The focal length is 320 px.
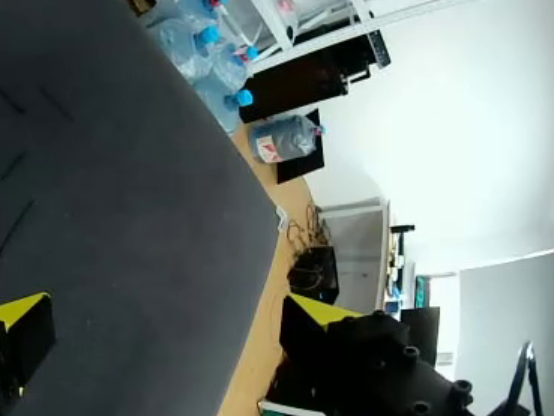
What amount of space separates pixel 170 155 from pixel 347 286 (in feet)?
9.084

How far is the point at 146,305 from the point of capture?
308 millimetres

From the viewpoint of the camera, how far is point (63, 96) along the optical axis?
23.7 cm

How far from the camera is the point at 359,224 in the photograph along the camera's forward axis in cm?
277.3

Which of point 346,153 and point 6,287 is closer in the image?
point 6,287

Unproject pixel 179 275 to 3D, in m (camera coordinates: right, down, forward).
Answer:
(-0.112, 0.081, 0.356)

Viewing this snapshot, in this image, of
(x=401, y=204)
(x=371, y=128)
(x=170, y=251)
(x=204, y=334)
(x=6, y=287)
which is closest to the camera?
(x=6, y=287)

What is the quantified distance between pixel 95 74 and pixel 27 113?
9.5cm

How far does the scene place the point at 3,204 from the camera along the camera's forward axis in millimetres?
181

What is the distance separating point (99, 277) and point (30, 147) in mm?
138

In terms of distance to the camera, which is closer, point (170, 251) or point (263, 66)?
point (170, 251)

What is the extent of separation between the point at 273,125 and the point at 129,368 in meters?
1.766

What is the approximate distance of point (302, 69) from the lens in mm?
1567

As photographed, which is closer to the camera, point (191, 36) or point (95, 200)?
point (95, 200)

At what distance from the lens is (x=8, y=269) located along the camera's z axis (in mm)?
180

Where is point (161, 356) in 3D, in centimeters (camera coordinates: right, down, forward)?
(-12.0, 17.3, 31.7)

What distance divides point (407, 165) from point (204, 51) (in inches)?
67.39

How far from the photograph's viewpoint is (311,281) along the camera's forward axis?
2059 mm

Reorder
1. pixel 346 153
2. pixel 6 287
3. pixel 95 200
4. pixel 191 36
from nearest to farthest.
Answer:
pixel 6 287 → pixel 95 200 → pixel 191 36 → pixel 346 153

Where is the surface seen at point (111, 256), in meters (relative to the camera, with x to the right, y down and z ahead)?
(-0.157, 0.049, 0.276)

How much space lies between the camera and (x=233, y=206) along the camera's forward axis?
0.470 metres

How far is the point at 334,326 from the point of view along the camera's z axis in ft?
0.282

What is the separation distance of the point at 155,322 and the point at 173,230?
10.9 centimetres
